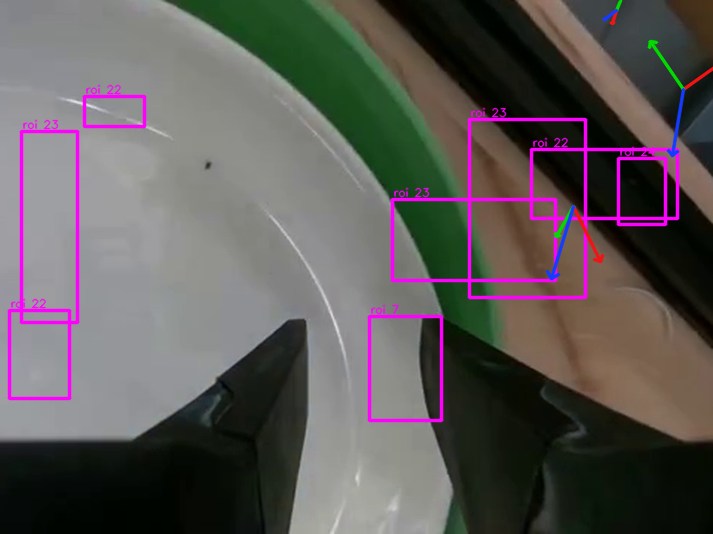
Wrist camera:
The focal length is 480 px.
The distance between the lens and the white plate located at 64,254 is 5 inches.
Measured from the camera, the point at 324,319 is 6 inches away.
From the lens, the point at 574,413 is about 3 inches away.
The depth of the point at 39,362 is 5 inches.
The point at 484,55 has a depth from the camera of 6 inches.
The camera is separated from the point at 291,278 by 6 inches.
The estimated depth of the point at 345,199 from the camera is 6 inches.
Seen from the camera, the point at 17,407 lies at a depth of 5 inches.
